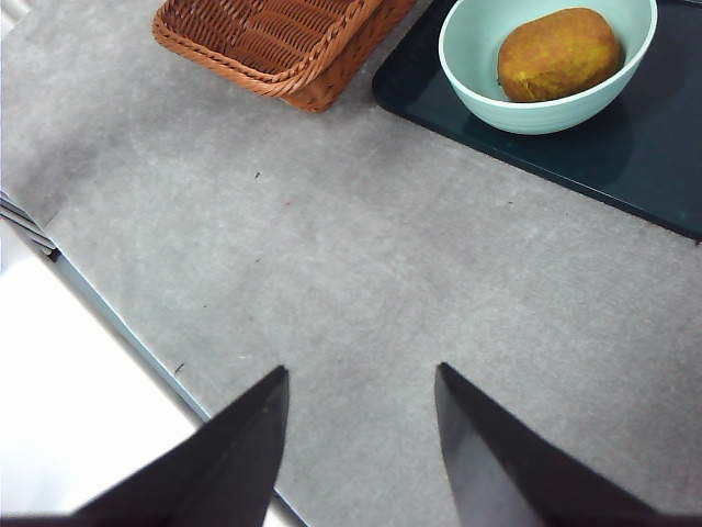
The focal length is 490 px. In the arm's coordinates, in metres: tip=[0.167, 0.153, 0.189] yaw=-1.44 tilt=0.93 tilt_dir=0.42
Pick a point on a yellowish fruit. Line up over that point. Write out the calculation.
Yellowish fruit: at (558, 53)
Going straight down, the gripper lands at: (473, 464)
Gap right in the picture ≈ 0.082 m
Gap up in the picture ≈ 0.214 m
Picture right, in the arm's axes = (cos(yaw), sin(yaw)) = (cos(-1.44), sin(-1.44)) = (0.130, -0.991)
Picture up, in the arm's axes = (-sin(yaw), cos(yaw)) = (0.991, 0.130)
Move = gap right × picture right + gap up × picture up = 0.082 × (0.130, -0.991) + 0.214 × (0.991, 0.130) = (0.223, -0.053) m
Goal = tip + move = (0.167, 0.153) + (0.223, -0.053) = (0.390, 0.100) m
Length of the move = √(0.223² + (-0.053)²) = 0.229 m
Lined up to begin with (within 0.02 m)? 0.229 ≥ 0.02, so no
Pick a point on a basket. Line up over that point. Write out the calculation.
Basket: at (275, 45)
Going straight down, the gripper lands at: (473, 464)
Gap right in the picture ≈ -0.134 m
Gap up in the picture ≈ 0.348 m
Picture right, in the arm's axes = (cos(yaw), sin(yaw)) = (cos(-1.44), sin(-1.44)) = (0.130, -0.991)
Picture up, in the arm's axes = (-sin(yaw), cos(yaw)) = (0.991, 0.130)
Move = gap right × picture right + gap up × picture up = -0.134 × (0.130, -0.991) + 0.348 × (0.991, 0.130) = (0.327, 0.178) m
Goal = tip + move = (0.167, 0.153) + (0.327, 0.178) = (0.494, 0.331) m
Length of the move = √(0.327² + 0.178²) = 0.372 m
Lined up to begin with (within 0.02 m)? 0.372 ≥ 0.02, so no
